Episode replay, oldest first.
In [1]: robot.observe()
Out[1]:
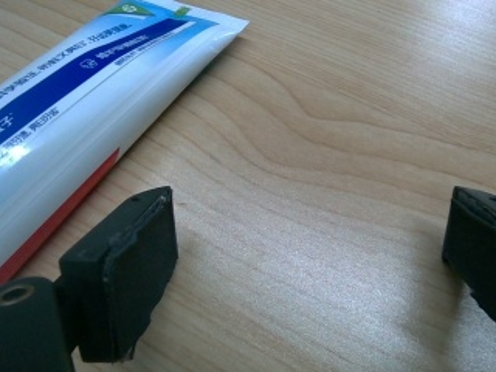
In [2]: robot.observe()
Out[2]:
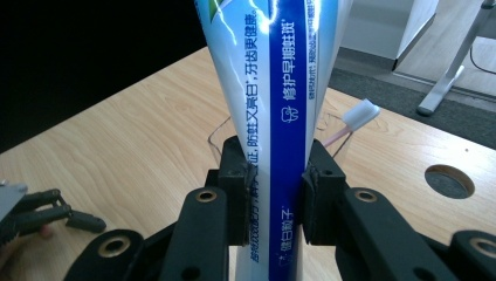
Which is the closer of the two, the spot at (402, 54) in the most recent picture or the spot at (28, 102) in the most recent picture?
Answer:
The spot at (28, 102) in the most recent picture is nearer the lens.
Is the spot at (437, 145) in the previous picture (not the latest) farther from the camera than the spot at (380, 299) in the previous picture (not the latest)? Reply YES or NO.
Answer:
YES
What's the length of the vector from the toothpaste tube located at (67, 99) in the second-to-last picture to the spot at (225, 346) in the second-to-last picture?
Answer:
That's roughly 8.5 centimeters.
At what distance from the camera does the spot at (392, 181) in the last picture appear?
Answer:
It's about 31.0 centimeters away.
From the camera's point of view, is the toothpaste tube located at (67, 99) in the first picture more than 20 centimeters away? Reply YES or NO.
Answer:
NO
